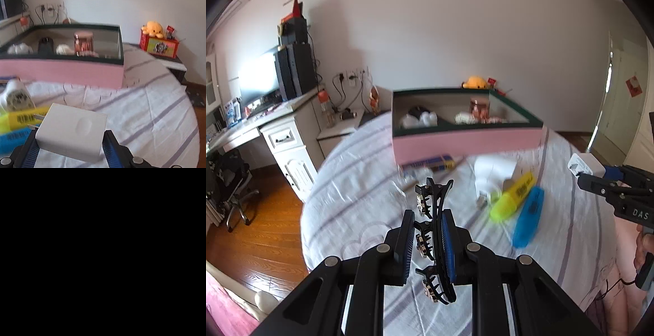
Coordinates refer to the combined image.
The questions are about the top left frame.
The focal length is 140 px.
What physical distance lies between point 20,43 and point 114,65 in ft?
0.941

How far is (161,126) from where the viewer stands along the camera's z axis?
7.49 inches

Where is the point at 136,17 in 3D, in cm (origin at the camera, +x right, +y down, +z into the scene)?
(33.4, -60.8, 122.1)

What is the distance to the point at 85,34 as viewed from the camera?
32.1 cm

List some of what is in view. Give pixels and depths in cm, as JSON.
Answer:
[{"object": "yellow plush toy", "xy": [152, 28], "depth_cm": 108.1}, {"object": "blue highlighter", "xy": [5, 142], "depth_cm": 13.1}, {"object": "yellow highlighter", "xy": [17, 121], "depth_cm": 16.1}, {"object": "copper-coloured tin", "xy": [83, 41], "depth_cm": 31.6}, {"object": "pink box", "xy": [57, 71], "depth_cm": 24.4}, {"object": "white charger", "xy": [73, 132], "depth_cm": 9.9}]

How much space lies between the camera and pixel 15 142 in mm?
137

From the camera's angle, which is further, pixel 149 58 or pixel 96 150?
pixel 149 58

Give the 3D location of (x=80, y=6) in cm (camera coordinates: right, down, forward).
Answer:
(-17.1, -72.3, 119.1)

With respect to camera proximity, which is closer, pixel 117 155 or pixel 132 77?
pixel 117 155

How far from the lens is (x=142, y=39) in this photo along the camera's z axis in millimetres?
1221

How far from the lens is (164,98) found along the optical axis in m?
0.241

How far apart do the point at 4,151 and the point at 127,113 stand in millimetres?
175

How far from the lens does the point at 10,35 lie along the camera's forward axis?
97.5 cm

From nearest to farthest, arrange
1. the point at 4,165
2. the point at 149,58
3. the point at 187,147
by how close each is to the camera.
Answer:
the point at 4,165
the point at 187,147
the point at 149,58

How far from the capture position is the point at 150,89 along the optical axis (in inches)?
10.14

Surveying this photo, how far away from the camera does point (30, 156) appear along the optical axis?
0.072m

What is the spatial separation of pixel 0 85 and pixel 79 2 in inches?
47.53

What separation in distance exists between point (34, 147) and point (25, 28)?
1246 mm
